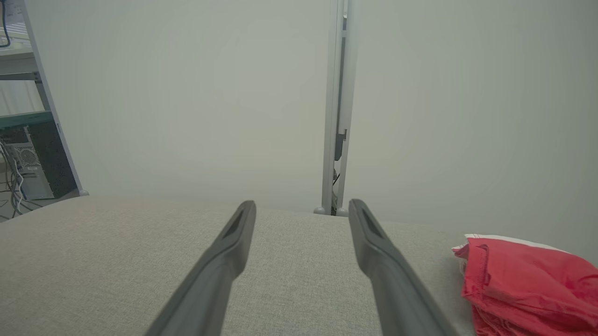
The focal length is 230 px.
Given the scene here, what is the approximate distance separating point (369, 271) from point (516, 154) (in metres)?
0.754

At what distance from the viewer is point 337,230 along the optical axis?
412mm

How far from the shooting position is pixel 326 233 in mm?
401

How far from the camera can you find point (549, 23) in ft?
1.533

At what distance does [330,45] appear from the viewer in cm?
59.7

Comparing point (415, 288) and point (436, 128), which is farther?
point (436, 128)

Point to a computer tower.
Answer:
[27, 172]

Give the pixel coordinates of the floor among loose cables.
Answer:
(12,192)

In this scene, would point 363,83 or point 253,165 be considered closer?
point 363,83

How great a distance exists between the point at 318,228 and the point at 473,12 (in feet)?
1.968

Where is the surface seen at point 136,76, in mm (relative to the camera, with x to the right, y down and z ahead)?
(-489, -333, 676)

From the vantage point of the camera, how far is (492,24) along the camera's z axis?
1.630 feet

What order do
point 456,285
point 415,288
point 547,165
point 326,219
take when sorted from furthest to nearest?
point 547,165
point 326,219
point 456,285
point 415,288

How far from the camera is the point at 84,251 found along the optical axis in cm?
37.2

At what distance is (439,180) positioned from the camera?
654mm

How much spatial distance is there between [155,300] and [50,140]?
4.926ft

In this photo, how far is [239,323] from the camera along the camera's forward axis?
0.794ft

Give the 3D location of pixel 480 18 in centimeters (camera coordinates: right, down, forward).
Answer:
(41.4, -38.3, 49.9)
